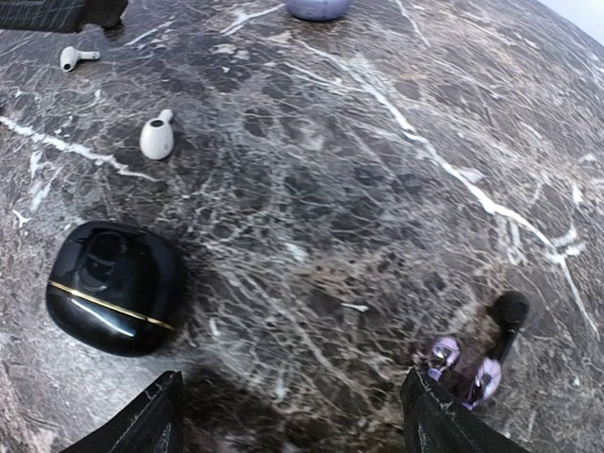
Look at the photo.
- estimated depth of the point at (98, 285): 89mm
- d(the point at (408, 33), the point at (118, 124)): 192mm
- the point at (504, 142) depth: 144mm
